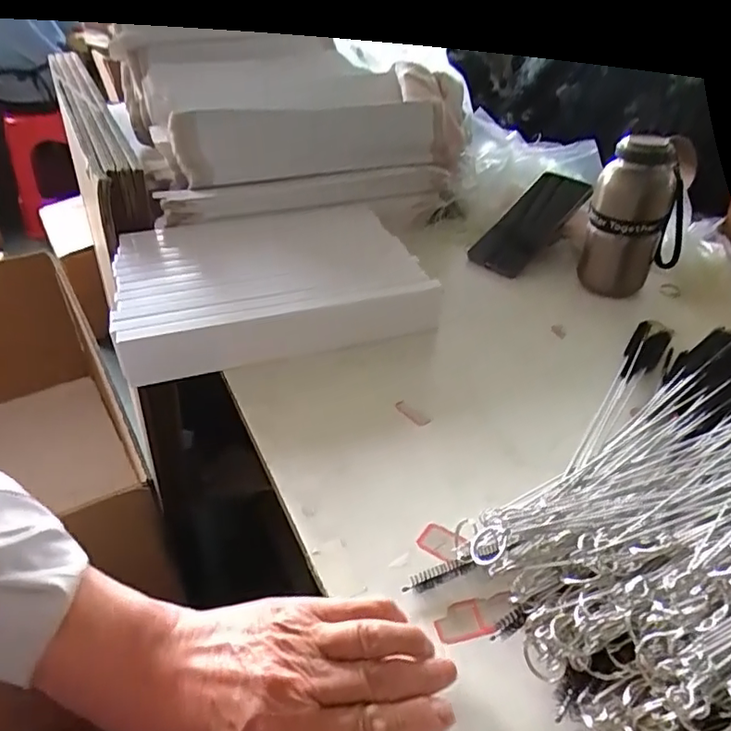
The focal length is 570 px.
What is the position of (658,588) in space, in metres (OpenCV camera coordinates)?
(0.148, 0.112, 0.287)

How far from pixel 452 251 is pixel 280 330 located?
34.3cm

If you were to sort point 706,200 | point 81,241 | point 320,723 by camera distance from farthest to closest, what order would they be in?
point 81,241 → point 706,200 → point 320,723

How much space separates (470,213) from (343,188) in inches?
6.77

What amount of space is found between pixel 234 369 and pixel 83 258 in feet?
4.810

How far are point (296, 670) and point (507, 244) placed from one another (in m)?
0.534

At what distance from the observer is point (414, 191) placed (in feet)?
2.531

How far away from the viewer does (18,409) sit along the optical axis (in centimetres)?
102.5

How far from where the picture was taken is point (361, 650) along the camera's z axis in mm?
286

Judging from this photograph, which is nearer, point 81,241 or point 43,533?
point 43,533

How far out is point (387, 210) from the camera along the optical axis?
2.578 ft

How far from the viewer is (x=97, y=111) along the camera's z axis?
1022 mm

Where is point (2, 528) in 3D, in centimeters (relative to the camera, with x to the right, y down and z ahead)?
(-18.8, 8.4, 29.4)

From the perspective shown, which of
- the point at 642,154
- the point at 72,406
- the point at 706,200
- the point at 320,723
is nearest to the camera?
the point at 320,723

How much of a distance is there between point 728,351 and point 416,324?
0.869 ft

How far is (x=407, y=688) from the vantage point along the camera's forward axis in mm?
285

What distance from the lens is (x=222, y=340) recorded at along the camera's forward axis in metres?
0.520

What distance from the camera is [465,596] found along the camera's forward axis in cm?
35.3

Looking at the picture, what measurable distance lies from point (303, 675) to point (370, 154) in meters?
0.644

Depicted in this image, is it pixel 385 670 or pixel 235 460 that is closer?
pixel 385 670

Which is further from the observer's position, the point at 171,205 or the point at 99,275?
the point at 99,275

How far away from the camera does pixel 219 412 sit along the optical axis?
3.323 ft

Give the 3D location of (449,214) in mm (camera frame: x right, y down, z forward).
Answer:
(113, -205, 771)
